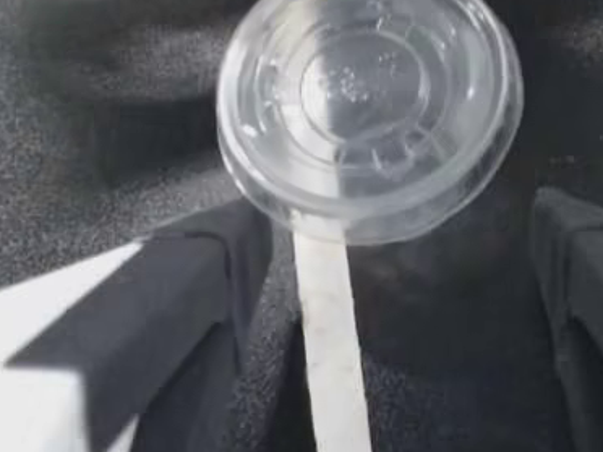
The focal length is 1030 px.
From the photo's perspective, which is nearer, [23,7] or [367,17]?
[367,17]

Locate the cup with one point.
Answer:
(367, 93)

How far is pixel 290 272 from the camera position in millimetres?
168

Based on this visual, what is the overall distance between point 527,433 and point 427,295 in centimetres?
2.6

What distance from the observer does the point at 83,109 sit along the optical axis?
189 millimetres

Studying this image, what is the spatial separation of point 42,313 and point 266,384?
0.08m

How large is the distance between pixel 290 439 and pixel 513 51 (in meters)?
0.07

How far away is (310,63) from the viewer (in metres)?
0.15

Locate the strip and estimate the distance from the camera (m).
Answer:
[334,384], 0.160 m

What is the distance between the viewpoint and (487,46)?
0.472 feet

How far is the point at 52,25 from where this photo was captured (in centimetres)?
19.7

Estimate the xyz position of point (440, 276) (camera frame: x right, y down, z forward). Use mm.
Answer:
(22, 8, 163)

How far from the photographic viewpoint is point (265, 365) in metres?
0.16

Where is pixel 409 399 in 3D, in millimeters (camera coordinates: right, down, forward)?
(16, 26, 157)

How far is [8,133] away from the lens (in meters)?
0.19

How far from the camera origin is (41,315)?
0.08 metres

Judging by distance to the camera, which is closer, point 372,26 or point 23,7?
point 372,26
